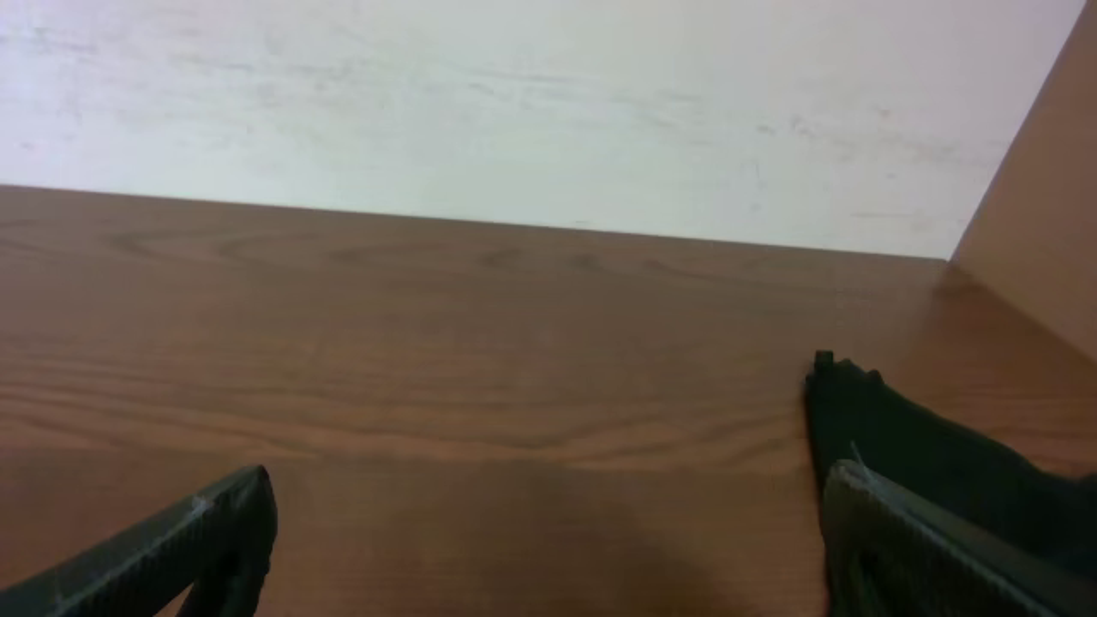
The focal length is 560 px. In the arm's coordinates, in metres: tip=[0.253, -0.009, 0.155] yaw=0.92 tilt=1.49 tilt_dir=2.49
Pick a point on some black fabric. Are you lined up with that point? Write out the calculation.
Black fabric: at (1034, 506)
Where the gripper would land if lowered vertically: below the image
Error right in the image ≈ 0.310 m
Error up in the image ≈ 0.169 m
Image right, in the arm's axes = (cos(yaw), sin(yaw)) = (cos(0.92), sin(0.92)) = (0.606, 0.796)
Image up, in the arm's axes = (-sin(yaw), cos(yaw)) = (-0.796, 0.606)
Move = error right * image right + error up * image up = 0.310 * (0.606, 0.796) + 0.169 * (-0.796, 0.606) = (0.053, 0.349) m
Goal = tip + move = (0.253, -0.009) + (0.053, 0.349) = (0.306, 0.340) m
Distance to move = sqrt(0.053^2 + 0.349^2) = 0.353 m
Lined up (within 0.02 m)? 0.353 >= 0.02, so no
